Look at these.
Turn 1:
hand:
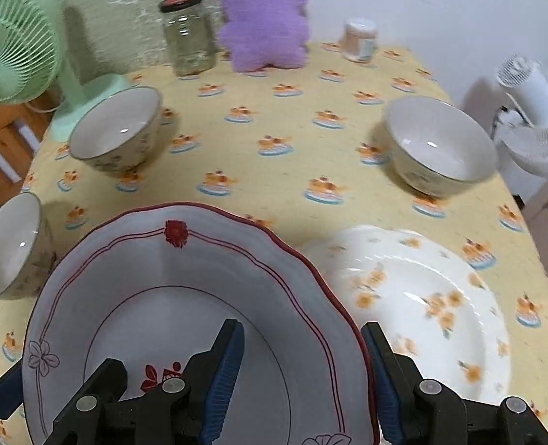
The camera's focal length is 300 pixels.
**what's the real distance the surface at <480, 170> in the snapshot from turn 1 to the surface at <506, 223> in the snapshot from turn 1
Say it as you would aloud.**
Eight centimetres.

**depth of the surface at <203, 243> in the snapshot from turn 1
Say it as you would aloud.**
Thirteen centimetres.

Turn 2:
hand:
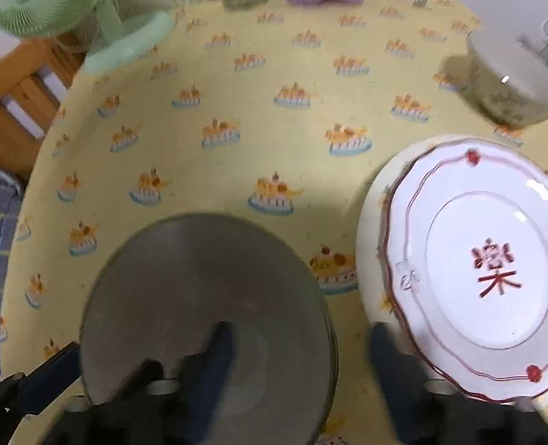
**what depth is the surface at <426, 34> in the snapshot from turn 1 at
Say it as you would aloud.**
Forty-eight centimetres.

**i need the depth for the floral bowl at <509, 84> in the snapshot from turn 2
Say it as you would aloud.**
Eighteen centimetres.

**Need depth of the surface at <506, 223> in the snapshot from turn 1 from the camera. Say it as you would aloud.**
Twenty-eight centimetres.

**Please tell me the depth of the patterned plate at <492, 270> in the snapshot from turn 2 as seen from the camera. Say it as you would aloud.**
Sixteen centimetres.

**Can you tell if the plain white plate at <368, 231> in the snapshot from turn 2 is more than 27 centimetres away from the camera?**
No.

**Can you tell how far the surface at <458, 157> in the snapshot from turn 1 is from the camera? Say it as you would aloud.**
Twenty-nine centimetres.

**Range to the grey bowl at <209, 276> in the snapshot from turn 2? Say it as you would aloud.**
Fourteen centimetres.

